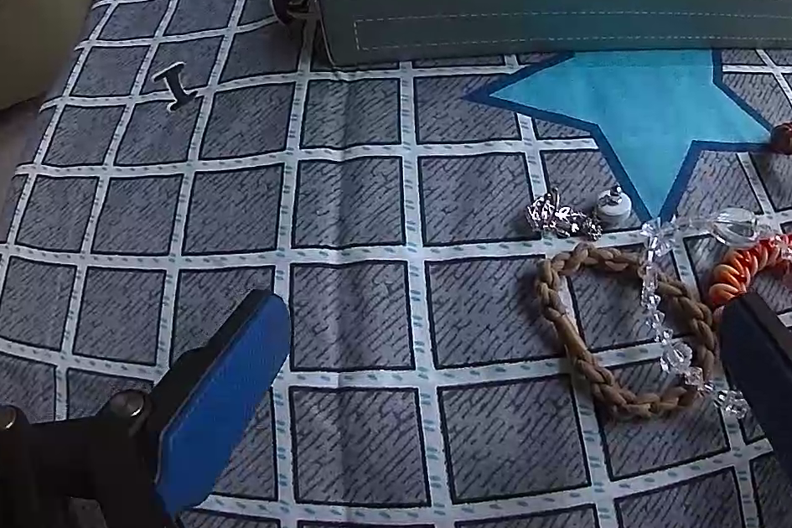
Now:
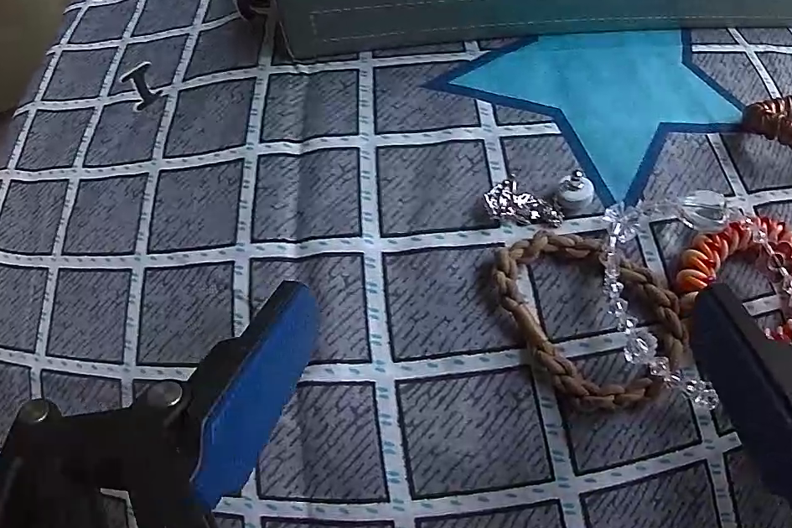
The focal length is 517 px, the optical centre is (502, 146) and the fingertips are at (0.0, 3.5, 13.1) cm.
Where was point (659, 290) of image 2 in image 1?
[693, 303]
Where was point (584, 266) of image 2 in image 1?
[622, 278]
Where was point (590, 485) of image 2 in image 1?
[624, 490]
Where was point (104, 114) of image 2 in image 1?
[136, 112]
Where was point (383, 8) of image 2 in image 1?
[424, 19]
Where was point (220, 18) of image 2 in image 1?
[255, 21]
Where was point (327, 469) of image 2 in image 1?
[368, 474]
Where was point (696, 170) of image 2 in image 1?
[727, 188]
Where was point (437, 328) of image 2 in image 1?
[480, 337]
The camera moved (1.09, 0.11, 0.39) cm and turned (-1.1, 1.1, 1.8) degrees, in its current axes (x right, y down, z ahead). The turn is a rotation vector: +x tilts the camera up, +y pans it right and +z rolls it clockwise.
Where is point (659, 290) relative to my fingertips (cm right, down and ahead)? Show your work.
In image 1: (693, 303)
Lens distortion: too large to triangulate
Estimated depth ≈ 14.6 cm
Right of the camera ≈ 4.7 cm
Down from the camera ≈ 4.3 cm
Offset = (right, down, depth) - fingertips = (4.7, 4.3, 14.6) - (0.0, 3.5, 13.1) = (4.7, 0.8, 1.5) cm
Between the fingers? maybe
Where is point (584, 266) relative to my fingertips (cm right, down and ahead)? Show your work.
In image 1: (622, 278)
Lens distortion: too large to triangulate
Estimated depth ≈ 15.5 cm
Right of the camera = (x - centre x) * depth / focal length = (584 - 502) * 15.5 / 517 = 2.5 cm
Down from the camera = (y - centre y) * depth / focal length = (266 - 146) * 15.5 / 517 = 3.6 cm
Offset = (right, down, depth) - fingertips = (2.5, 3.6, 15.5) - (0.0, 3.5, 13.1) = (2.5, 0.1, 2.4) cm
Between the fingers? no
